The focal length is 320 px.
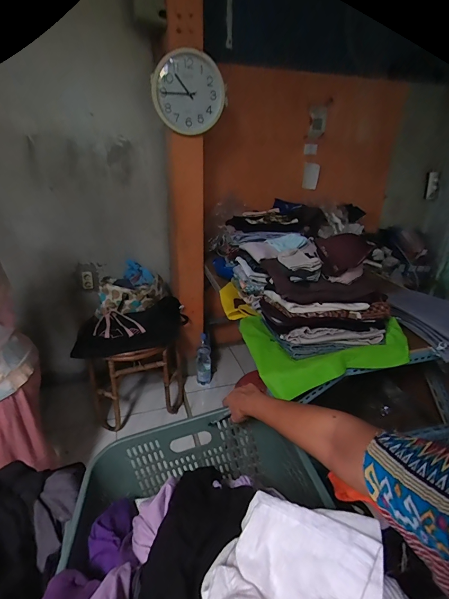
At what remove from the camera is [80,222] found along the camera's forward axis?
1.807m

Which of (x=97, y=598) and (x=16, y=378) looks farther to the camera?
(x=16, y=378)

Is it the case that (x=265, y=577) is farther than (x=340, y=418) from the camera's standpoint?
No

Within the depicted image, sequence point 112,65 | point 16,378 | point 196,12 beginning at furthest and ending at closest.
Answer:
point 112,65, point 196,12, point 16,378

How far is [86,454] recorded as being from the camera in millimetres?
2014

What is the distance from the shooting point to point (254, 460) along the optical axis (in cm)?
74.9

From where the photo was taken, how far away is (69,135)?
164.0cm

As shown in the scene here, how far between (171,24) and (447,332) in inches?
67.19

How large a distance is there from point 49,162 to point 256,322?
139.1 centimetres

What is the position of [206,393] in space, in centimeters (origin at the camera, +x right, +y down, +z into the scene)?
(-11.1, 56.9, 195.9)

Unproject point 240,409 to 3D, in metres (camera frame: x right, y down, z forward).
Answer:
(0.030, 0.210, 0.616)

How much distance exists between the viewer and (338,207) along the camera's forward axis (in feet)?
7.036

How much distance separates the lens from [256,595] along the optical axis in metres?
0.319

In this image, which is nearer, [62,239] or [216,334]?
[62,239]

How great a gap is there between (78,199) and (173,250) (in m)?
0.589

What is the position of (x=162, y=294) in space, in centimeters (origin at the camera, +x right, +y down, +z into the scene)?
(-35.2, -2.8, 182.1)

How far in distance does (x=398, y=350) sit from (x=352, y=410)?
1055mm

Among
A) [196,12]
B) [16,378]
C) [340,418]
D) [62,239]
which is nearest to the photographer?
[340,418]

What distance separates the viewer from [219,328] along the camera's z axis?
2.321 m

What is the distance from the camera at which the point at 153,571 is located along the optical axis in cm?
44.2

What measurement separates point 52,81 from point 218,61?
104.5cm

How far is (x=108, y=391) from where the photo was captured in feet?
5.448

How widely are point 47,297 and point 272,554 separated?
1.924 meters
